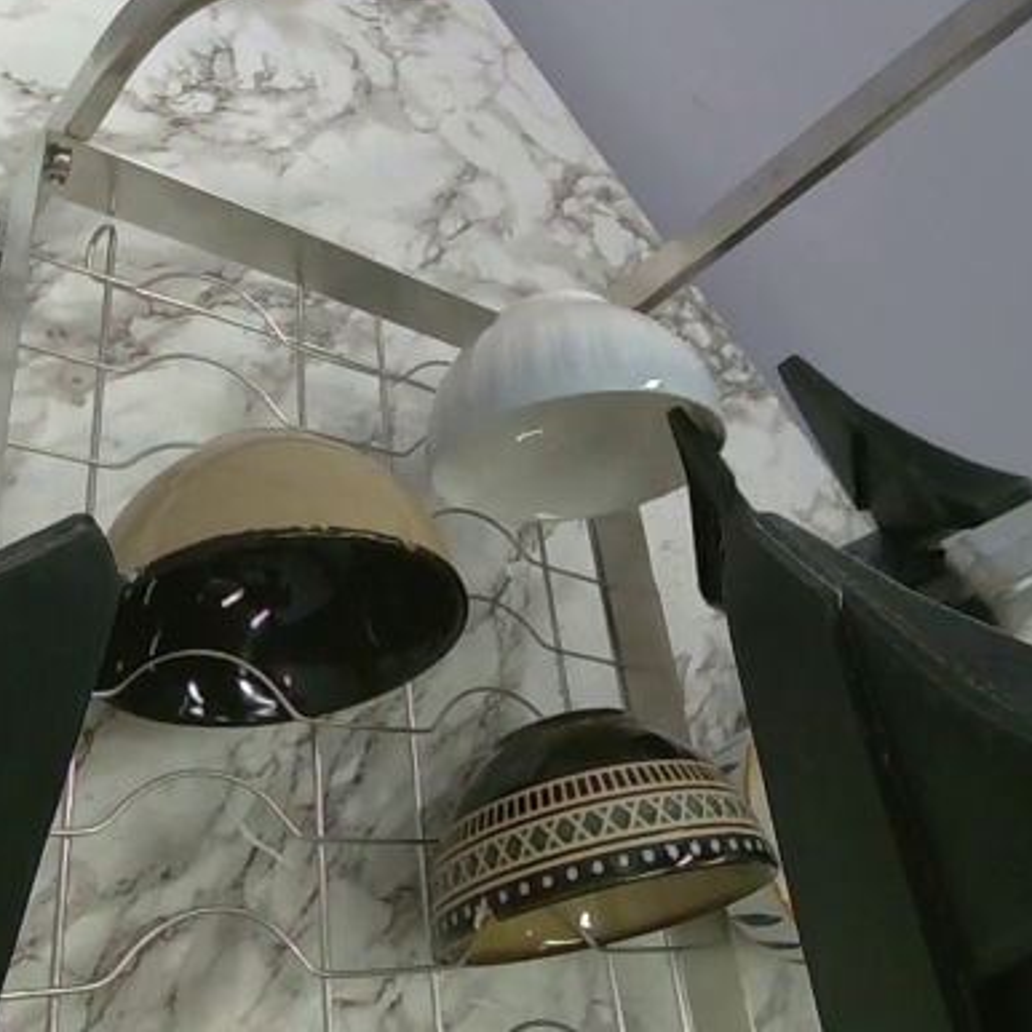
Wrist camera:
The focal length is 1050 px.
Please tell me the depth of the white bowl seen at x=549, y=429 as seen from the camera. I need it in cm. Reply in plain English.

Estimated at 40.2 cm.

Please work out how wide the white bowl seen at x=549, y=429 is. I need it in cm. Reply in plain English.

It measures about 10.9 cm.

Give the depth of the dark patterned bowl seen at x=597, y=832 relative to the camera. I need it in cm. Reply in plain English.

I'd say 29.4 cm.

